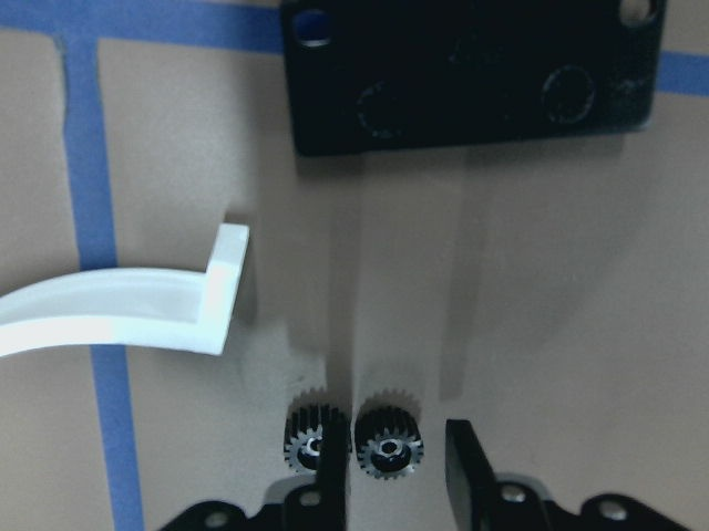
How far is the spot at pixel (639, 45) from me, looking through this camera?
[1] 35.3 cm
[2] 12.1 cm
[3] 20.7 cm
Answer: [2] 12.1 cm
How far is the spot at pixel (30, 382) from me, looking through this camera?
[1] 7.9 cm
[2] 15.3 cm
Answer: [2] 15.3 cm
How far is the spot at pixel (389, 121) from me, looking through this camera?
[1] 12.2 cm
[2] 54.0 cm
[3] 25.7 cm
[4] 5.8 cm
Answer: [1] 12.2 cm
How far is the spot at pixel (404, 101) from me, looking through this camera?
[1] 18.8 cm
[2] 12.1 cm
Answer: [2] 12.1 cm
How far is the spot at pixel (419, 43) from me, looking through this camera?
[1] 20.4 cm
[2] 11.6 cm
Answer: [2] 11.6 cm
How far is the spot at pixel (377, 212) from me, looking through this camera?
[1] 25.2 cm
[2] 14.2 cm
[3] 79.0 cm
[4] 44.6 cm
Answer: [2] 14.2 cm
